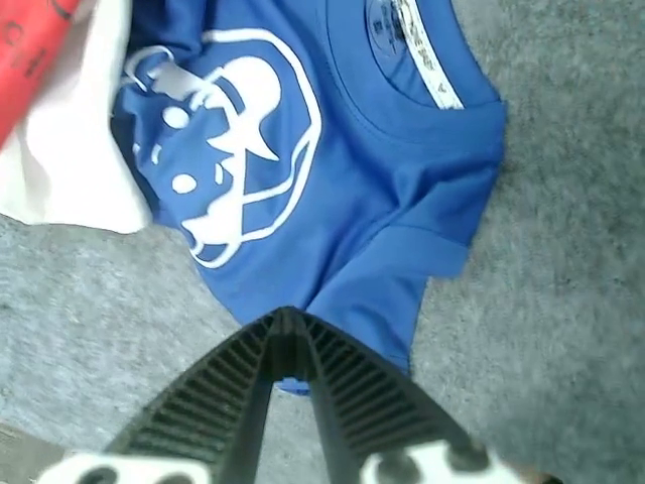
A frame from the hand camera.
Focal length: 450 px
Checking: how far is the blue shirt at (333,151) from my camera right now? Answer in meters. Roughly 0.221 meters from the viewpoint.
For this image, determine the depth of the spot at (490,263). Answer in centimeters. 24.0 centimeters.
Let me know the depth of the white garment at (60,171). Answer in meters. I'd say 0.239 meters.
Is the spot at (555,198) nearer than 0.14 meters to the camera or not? nope
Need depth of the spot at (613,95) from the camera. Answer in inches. It's 8.8 inches away.
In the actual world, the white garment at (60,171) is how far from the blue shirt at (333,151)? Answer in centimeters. The distance is about 14.3 centimeters.
